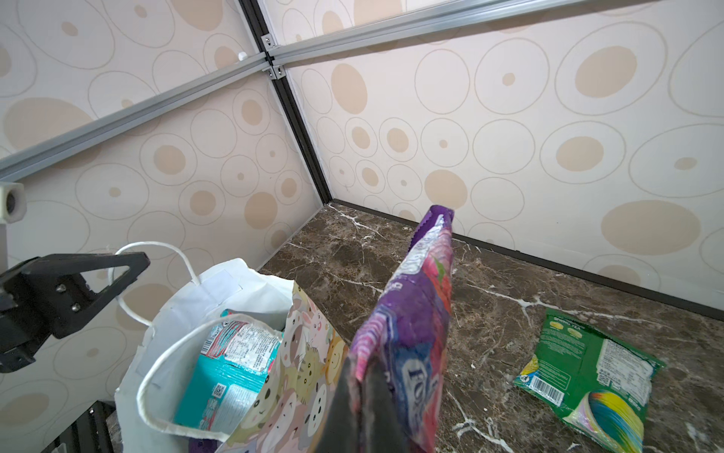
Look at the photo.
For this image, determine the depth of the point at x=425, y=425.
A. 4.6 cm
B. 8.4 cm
B. 8.4 cm
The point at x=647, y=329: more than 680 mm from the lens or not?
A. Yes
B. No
B. No
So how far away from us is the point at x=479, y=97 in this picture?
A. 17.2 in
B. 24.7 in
A. 17.2 in
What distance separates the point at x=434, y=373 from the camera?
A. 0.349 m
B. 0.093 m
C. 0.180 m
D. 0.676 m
B. 0.093 m
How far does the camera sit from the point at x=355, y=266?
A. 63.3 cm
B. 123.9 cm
A. 63.3 cm
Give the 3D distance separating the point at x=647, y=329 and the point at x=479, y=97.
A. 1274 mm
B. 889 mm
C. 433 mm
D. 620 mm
C. 433 mm
